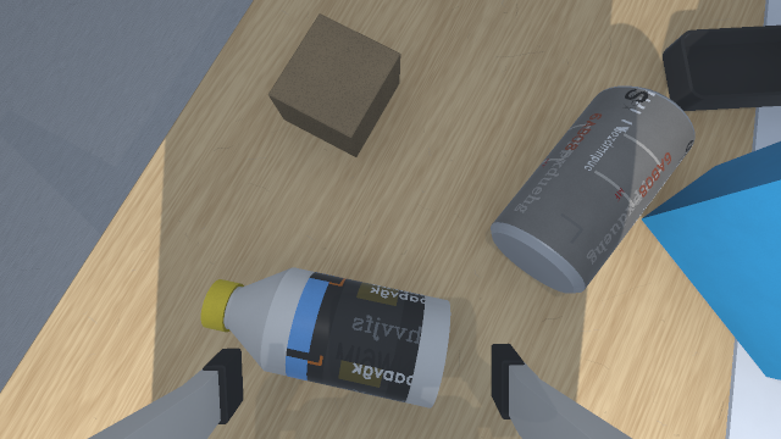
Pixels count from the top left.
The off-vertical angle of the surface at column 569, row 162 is 45°.
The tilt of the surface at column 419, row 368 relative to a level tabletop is 12°.
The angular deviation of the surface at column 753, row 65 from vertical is 90°.
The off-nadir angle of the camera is 10°.
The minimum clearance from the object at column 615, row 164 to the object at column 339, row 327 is 50 mm.
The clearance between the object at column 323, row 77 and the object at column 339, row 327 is 87 mm.
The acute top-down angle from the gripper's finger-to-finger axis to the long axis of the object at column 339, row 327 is 13°.
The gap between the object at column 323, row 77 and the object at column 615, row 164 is 104 mm.
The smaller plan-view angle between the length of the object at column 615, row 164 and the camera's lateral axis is 50°.
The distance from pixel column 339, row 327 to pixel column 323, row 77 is 158 mm.
